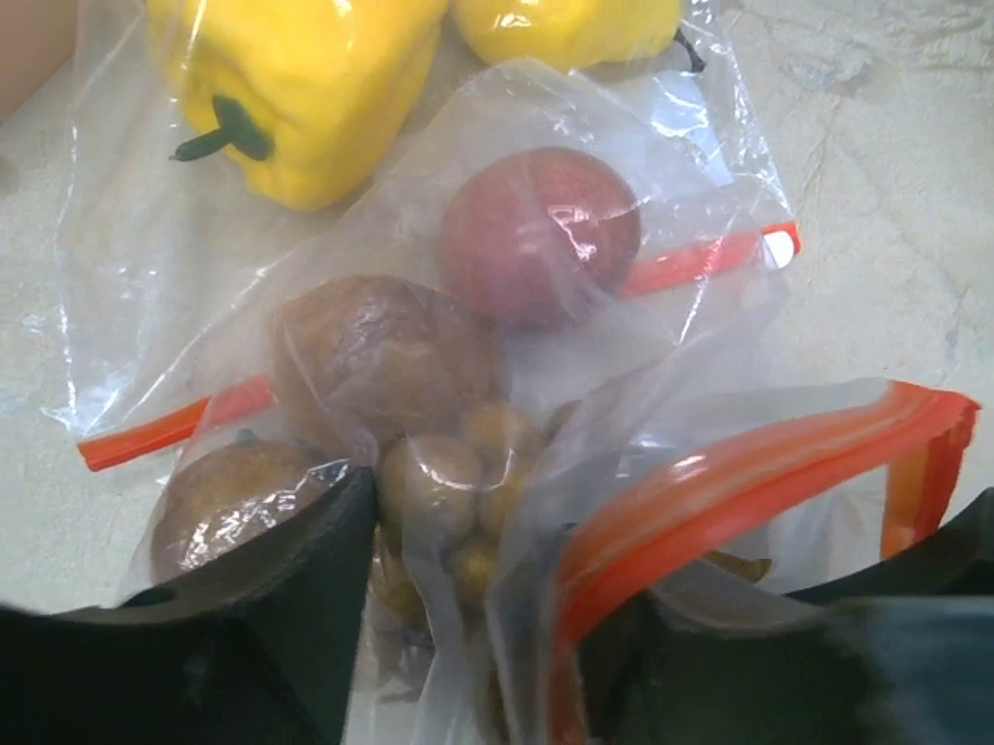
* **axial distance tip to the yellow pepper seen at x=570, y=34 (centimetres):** 12.4
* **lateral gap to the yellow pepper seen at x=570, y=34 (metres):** right: 0.030
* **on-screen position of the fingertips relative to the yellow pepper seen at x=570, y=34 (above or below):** below
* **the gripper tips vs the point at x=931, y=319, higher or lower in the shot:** lower
